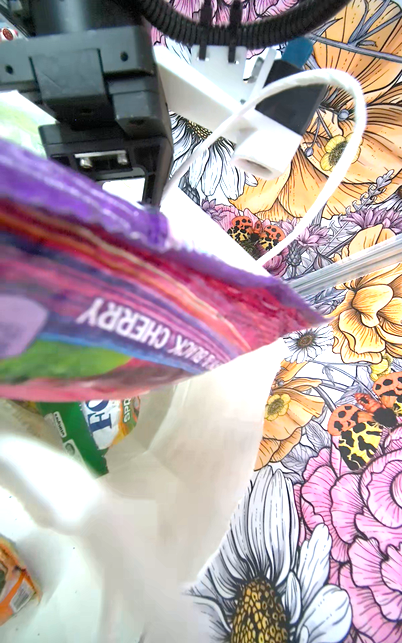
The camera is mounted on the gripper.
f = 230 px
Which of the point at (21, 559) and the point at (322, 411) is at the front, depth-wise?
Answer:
The point at (21, 559)
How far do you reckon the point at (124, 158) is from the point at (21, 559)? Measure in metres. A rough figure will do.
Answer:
Approx. 0.38 m
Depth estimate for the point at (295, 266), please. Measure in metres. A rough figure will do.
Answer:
Approx. 0.63 m
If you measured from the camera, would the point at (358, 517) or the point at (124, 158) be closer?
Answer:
The point at (124, 158)
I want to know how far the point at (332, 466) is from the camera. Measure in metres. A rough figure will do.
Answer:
Approx. 0.31 m
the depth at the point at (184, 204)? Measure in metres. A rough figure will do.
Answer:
Approx. 0.54 m
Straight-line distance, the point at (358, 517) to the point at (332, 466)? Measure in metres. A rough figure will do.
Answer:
Approx. 0.06 m
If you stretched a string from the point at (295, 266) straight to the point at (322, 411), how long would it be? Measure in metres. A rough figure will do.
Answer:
Approx. 0.40 m
